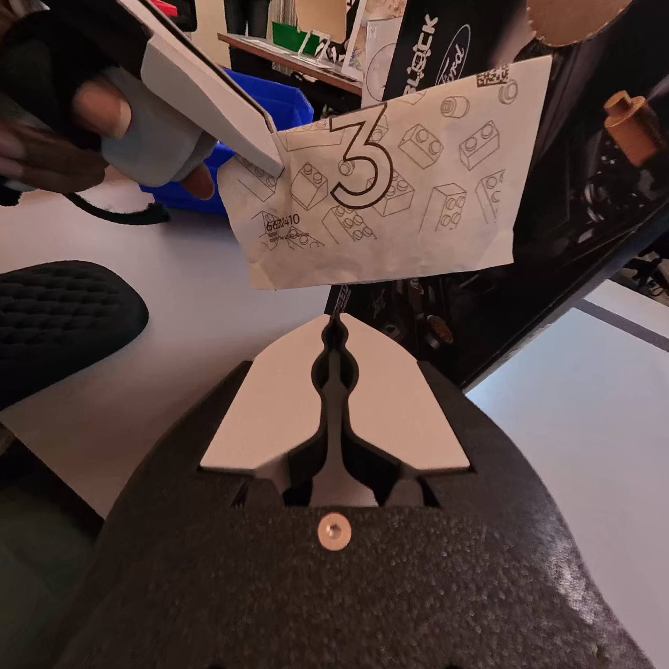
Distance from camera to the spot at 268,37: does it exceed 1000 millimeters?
Yes
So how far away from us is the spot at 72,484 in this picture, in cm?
Approx. 18.2 centimeters
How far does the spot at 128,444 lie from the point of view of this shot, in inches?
Approx. 8.0 inches
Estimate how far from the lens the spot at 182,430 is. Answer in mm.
Approx. 72 millimeters
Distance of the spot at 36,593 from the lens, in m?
Approx. 0.134 meters
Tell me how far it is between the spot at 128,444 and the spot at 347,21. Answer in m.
Approx. 2.338 meters
